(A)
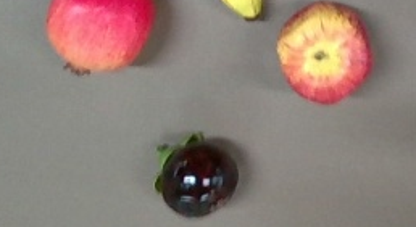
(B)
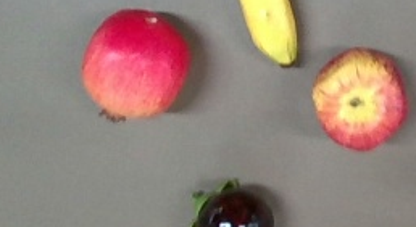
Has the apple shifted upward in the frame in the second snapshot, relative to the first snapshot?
No.
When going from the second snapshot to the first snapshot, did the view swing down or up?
Down.
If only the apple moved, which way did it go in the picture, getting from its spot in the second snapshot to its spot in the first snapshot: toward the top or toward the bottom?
Toward the top.
